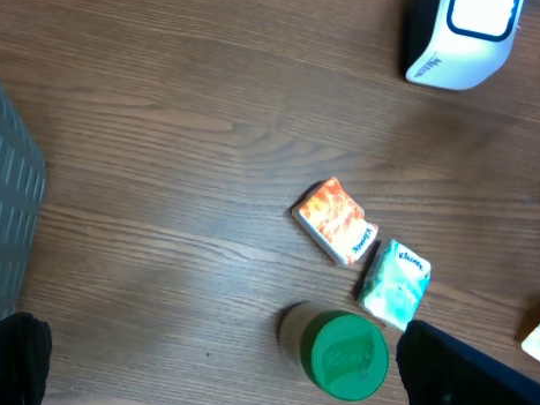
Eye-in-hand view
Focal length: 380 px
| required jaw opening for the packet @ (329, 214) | 7.7 cm. |
